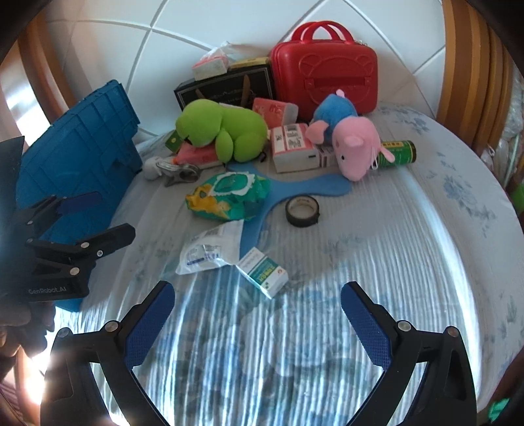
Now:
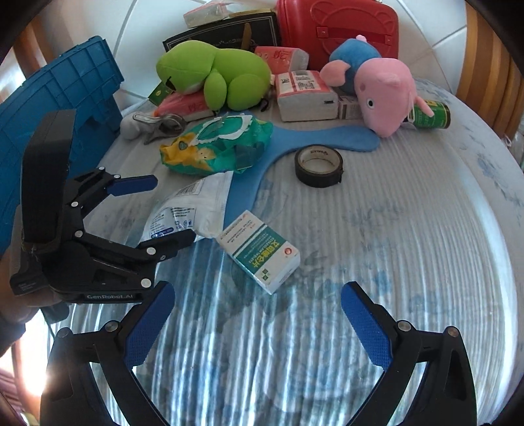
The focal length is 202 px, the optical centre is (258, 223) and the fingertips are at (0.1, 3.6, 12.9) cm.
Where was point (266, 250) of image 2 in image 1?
[267, 271]
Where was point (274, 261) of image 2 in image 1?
[272, 278]
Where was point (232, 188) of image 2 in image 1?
[243, 231]
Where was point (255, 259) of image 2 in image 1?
[260, 276]
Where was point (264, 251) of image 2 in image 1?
[266, 272]
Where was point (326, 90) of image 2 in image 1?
[310, 147]
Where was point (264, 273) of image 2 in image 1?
[266, 285]
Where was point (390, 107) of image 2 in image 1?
[357, 160]
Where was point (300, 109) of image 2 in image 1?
[290, 163]
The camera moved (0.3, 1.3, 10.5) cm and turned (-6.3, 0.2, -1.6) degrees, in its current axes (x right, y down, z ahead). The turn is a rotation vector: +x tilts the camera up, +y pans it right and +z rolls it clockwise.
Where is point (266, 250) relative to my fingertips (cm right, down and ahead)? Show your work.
Same point in image 1: (267, 271)
Lens distortion: small
Without the rotation = (267, 271) rotated by (6.3, -0.2, 1.6) degrees = (265, 248)
Parallax in y = 248 - 250 = -2 px, too small to triangulate
Depth by eye ≈ 14.8 cm
Right of the camera = (x - centre x) × depth / focal length = (266 - 258) × 14.8 / 202 = 0.6 cm
Down from the camera = (y - centre y) × depth / focal length = (250 - 223) × 14.8 / 202 = 2.0 cm
From the fingertips = (right, down, depth) - fingertips = (0.6, 2.0, 14.8) - (0.1, 3.6, 12.9) = (0.5, -1.6, 1.9) cm
Between the fingers? no
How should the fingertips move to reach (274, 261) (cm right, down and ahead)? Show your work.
Same point in image 1: (272, 278)
Lens distortion: small
Without the rotation = (272, 278) rotated by (6.3, -0.2, 1.6) degrees = (270, 255)
Parallax in y = 255 - 261 = -6 px, too small to triangulate
Depth by eye ≈ 14.3 cm
Right of the camera = (x - centre x) × depth / focal length = (274 - 258) × 14.3 / 202 = 1.1 cm
Down from the camera = (y - centre y) × depth / focal length = (261 - 223) × 14.3 / 202 = 2.7 cm
From the fingertips = (right, down, depth) - fingertips = (1.1, 2.7, 14.3) - (0.1, 3.6, 12.9) = (1.0, -0.9, 1.4) cm
Between the fingers? no
